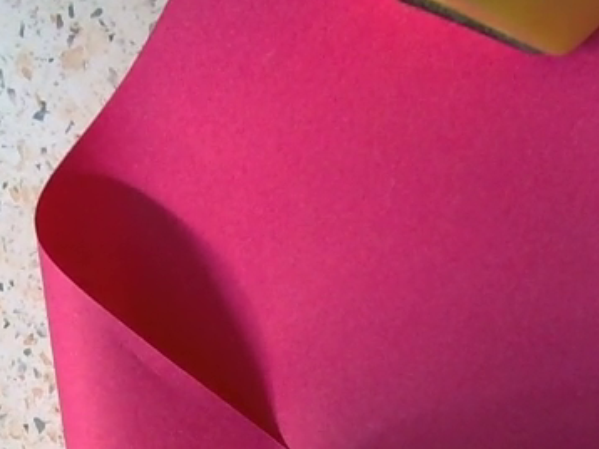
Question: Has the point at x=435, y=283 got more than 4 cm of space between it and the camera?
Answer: yep

